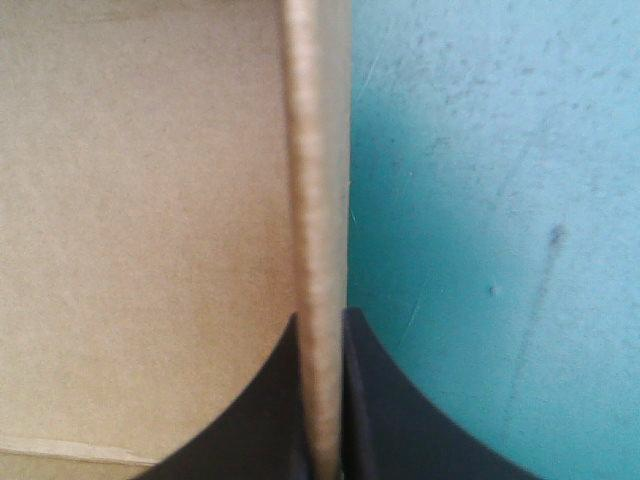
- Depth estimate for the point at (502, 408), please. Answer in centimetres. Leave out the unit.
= 24.2
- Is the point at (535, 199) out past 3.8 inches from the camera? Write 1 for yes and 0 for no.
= 1
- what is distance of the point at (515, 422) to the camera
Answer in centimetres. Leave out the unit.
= 24.1
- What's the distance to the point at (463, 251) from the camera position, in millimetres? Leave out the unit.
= 242
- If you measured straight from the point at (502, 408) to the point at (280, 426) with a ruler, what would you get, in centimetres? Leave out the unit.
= 20.5
